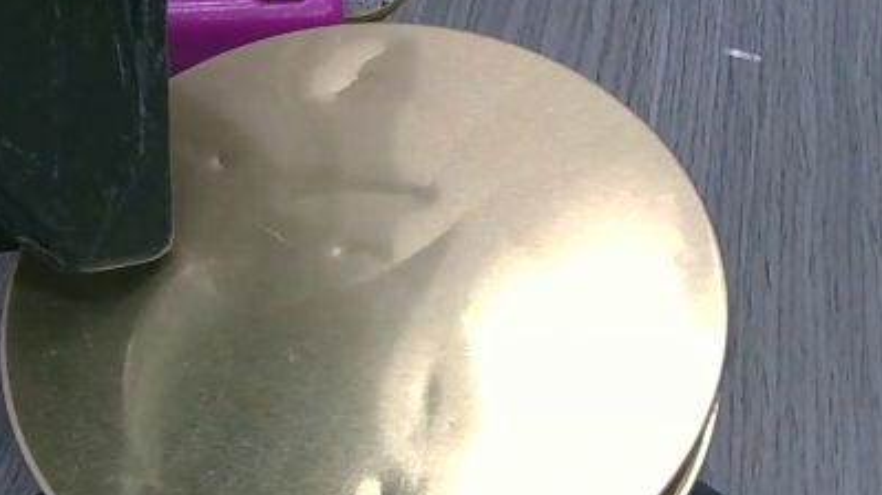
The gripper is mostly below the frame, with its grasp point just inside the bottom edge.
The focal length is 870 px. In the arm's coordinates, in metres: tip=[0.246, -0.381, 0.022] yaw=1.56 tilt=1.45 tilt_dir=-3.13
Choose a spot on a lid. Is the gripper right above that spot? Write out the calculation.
Lid: at (407, 374)
Where the gripper would land: (393, 473)
Offset right in the picture ~ 0.009 m
Offset up in the picture ~ -0.017 m (as if seen from straight overhead; perspective puts the point's pixel above the landing spot)
Picture right, in the arm's axes = (cos(yaw), sin(yaw)) = (cos(1.56), sin(1.56)) = (0.011, 1.000)
Picture up, in the arm's axes = (-sin(yaw), cos(yaw)) = (-1.000, 0.011)
Move = offset right * picture right + offset up * picture up = 0.009 * (0.011, 1.000) + (-0.017) * (-1.000, 0.011) = (0.017, 0.009) m
New position = tip + move = (0.246, -0.381) + (0.017, 0.009) = (0.263, -0.372) m
Length of the move = sqrt(0.017**2 + 0.009**2) = 0.019 m
Lined up (within 0.02 m)? 0.019 < 0.02, so yes
